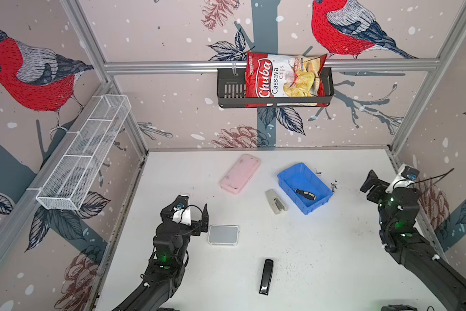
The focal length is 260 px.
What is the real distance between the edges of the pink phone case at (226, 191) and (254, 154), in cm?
22.4
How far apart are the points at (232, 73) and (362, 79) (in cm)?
50.5
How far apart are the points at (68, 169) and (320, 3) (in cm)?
90.2
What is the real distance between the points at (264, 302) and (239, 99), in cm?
68.5
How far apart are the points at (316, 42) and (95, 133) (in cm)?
80.4
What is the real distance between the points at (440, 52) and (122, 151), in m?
1.272
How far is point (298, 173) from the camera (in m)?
1.124
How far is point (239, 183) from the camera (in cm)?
107.3
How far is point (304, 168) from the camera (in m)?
1.102
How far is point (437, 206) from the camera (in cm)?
98.8
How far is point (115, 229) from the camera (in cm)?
103.0
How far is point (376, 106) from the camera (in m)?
1.106
